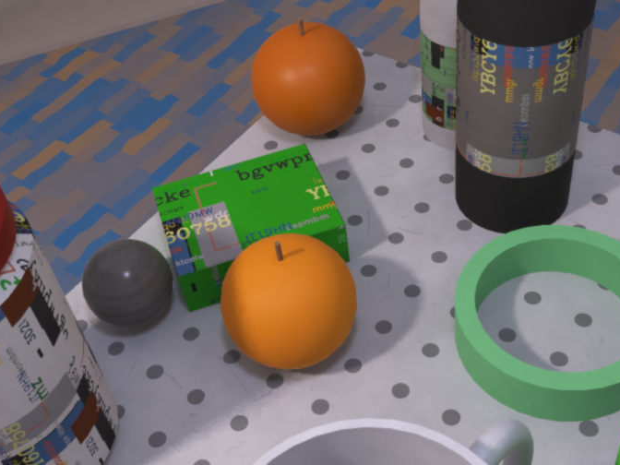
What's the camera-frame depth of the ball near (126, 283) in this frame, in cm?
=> ~41.0 cm
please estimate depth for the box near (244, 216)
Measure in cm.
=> ~44.3 cm
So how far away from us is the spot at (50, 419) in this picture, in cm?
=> ~34.1 cm
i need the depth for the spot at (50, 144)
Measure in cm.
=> ~163.1 cm
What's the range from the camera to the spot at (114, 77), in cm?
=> ~175.5 cm
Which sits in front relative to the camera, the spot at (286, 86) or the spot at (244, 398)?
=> The spot at (244, 398)
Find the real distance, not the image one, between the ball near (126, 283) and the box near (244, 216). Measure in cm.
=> ~6.9 cm
